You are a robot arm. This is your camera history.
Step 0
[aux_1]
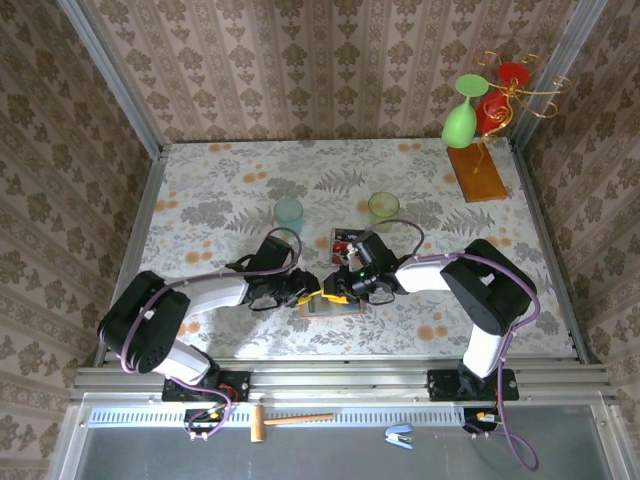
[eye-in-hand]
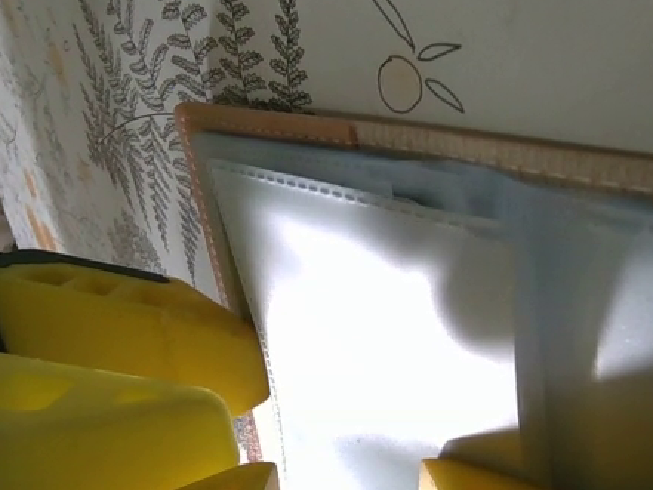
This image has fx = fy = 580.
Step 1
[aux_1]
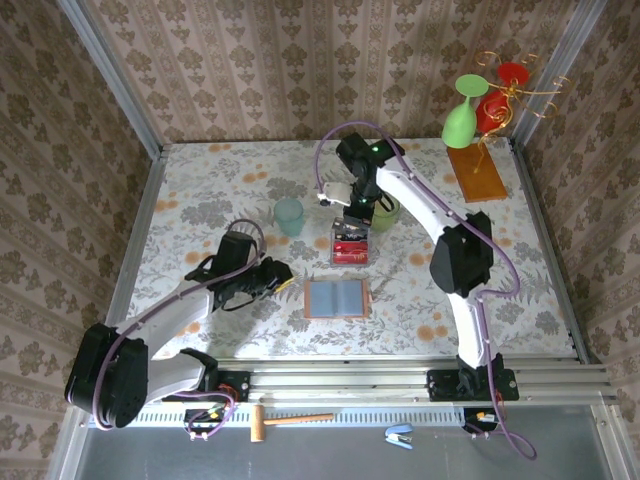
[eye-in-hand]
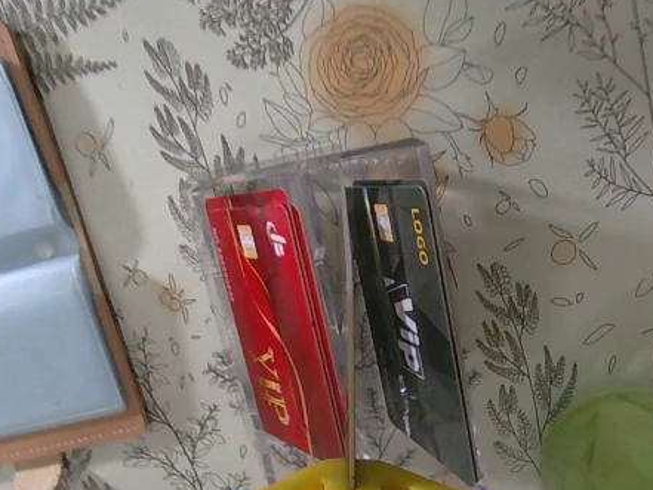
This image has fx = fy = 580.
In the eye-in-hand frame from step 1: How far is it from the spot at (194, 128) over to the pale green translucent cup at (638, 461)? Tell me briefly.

My estimate is 0.179 m.

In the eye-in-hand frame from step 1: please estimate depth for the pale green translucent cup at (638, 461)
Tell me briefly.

I'd say 0.161 m.

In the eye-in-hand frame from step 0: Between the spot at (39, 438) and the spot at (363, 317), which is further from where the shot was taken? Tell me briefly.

I think the spot at (363, 317).

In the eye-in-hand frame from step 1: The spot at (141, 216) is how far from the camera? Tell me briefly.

The camera is 0.217 m from the spot at (141, 216).

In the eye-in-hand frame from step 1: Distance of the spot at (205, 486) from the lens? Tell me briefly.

It's roughly 0.236 m from the lens.

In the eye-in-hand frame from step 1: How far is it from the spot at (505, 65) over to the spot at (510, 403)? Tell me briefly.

About 0.125 m apart.

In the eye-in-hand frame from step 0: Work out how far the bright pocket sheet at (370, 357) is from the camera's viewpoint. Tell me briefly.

I'd estimate 0.098 m.

